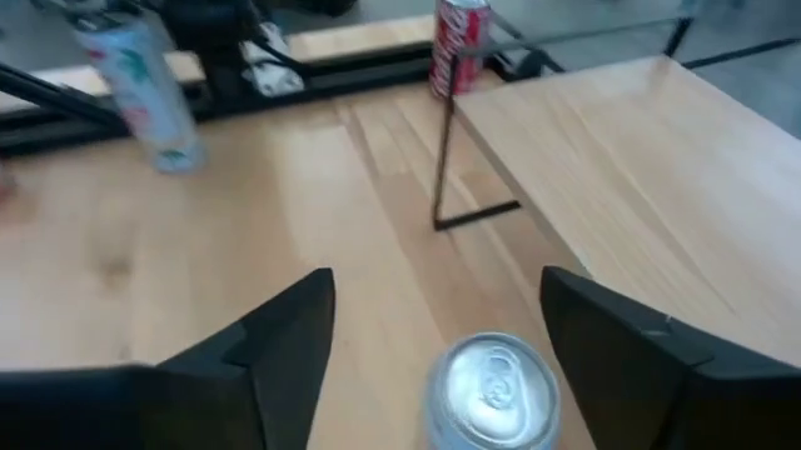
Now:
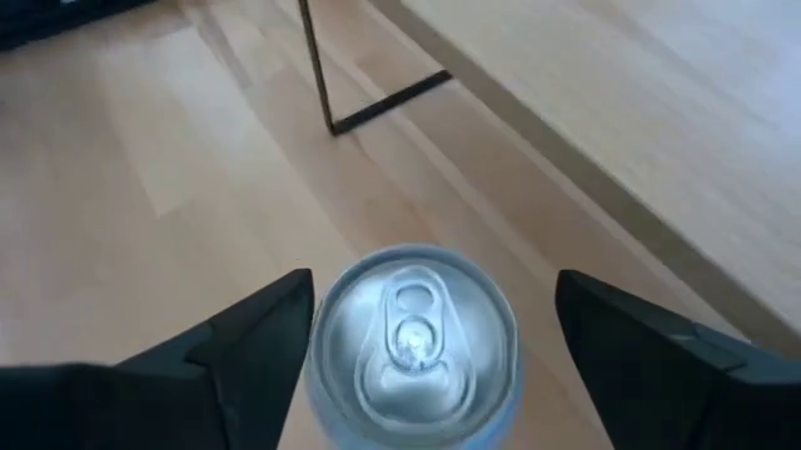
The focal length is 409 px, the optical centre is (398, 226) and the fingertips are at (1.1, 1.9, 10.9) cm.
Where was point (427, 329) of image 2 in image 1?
[505, 385]
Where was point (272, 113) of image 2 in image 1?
[392, 203]
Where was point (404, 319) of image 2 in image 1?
[492, 376]
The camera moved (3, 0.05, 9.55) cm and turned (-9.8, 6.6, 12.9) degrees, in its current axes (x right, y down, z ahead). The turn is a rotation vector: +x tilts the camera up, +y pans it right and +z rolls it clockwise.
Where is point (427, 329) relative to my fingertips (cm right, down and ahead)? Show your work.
Same point in image 1: (505, 385)
Lens distortion: small
Without the rotation = (505, 385) rotated by (9.8, -6.6, -12.9) degrees = (475, 286)
Shift in x = 475 - 427 = 48 px
Pixels from centre = 475 - 398 = 77 px
Depth = (focal length · move right - pixels from centre · move ahead) / shift = (409 · 3 - 77 · 9.55) / 48 = (1227 - 735.35) / 48 = 491.65 / 48 = 10.2 cm
Right of the camera = (x - centre x) · depth / focal length = (427 - 398) · 10.2 / 409 = 0.7 cm
Down from the camera = (y - centre y) · depth / focal length = (329 - 226) · 10.2 / 409 = 2.6 cm
Offset = (right, down, depth) - fingertips = (0.7, 2.6, 10.2) - (1.1, 1.9, 10.9) = (-0.4, 0.7, -0.7) cm
Would the fingertips close on that exact spot? yes
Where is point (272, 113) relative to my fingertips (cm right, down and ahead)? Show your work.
Same point in image 1: (392, 203)
Lens distortion: small
Without the rotation = (392, 203) rotated by (9.8, -6.6, -12.9) degrees = (331, 139)
Shift in x = 331 - 272 = 59 px
Pixels from centre = 331 - 398 = -67 px
Depth = (focal length · move right - pixels from centre · move ahead) / shift = (409 · 3 - (-67) · 9.55) / 59 = (1227 - (-639.85)) / 59 = 1866.85 / 59 = 31.6 cm
Right of the camera = (x - centre x) · depth / focal length = (272 - 398) · 31.6 / 409 = -9.7 cm
Down from the camera = (y - centre y) · depth / focal length = (113 - 226) · 31.6 / 409 = -8.7 cm
Offset = (right, down, depth) - fingertips = (-9.7, -8.7, 31.6) - (1.1, 1.9, 10.9) = (-10.8, -10.6, 20.7) cm
Would the fingertips close on that exact spot? no
